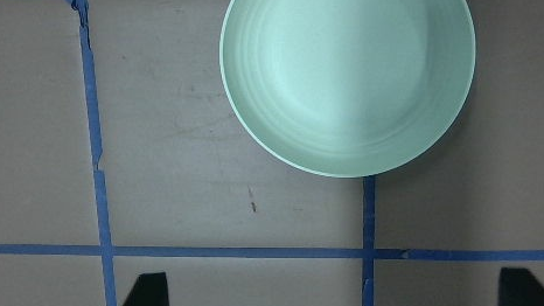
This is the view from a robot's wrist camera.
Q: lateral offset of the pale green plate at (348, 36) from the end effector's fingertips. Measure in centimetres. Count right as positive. +3.5
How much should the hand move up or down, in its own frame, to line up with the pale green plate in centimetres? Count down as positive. -7.0
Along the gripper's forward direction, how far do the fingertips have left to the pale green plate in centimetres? 29.4
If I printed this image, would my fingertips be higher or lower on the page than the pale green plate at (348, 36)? lower
